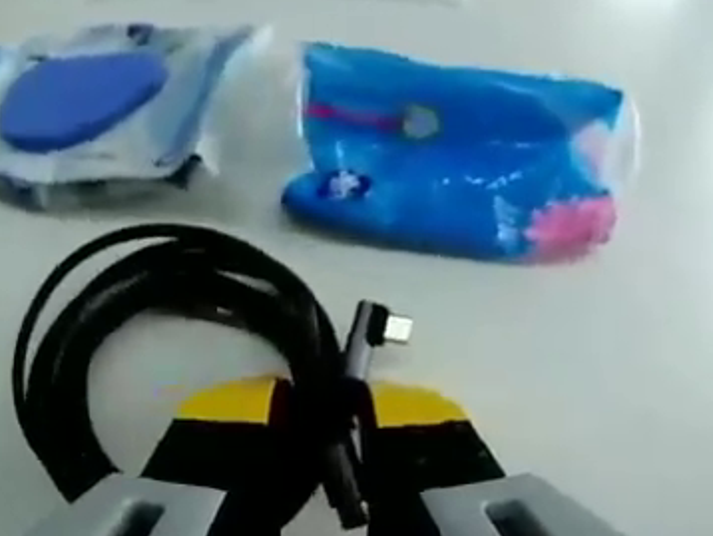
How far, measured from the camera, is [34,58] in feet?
0.598

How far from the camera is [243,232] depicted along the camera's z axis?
0.490 ft

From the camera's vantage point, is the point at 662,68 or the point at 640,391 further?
the point at 662,68

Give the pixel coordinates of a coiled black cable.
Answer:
[164,325]

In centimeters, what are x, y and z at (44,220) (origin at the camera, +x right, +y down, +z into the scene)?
(-13.3, -1.5, 14.5)

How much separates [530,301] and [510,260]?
0.018 metres

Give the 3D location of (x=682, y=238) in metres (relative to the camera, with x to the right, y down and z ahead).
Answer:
(0.157, -0.006, 0.159)

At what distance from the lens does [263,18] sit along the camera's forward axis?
0.215m

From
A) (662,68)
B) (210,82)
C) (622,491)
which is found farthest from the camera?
(662,68)

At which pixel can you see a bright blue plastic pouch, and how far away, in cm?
(463,156), 15.4 cm

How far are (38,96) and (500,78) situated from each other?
0.224 meters

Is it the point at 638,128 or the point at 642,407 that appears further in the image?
the point at 638,128

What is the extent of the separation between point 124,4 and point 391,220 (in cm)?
25.8

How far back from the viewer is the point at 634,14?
0.265 metres

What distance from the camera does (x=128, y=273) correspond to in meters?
0.134

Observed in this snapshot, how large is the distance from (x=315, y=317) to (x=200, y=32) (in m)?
0.168

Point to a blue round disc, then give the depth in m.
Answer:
[84,106], 0.159 m

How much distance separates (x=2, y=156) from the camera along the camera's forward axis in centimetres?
14.6

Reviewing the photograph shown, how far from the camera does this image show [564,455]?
118 mm

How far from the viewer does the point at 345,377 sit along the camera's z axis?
0.368ft
